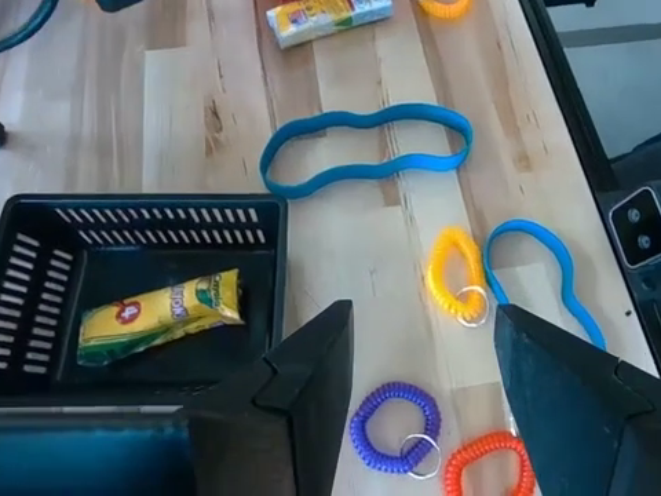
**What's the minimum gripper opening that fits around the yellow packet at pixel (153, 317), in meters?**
0.031 m

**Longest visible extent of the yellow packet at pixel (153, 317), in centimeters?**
9.2 cm

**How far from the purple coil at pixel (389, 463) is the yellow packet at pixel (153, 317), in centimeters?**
15.5 cm

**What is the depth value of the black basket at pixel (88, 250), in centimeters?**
28.6 cm

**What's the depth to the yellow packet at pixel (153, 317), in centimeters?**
24.8 cm

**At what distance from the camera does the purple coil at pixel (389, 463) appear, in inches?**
9.8 in

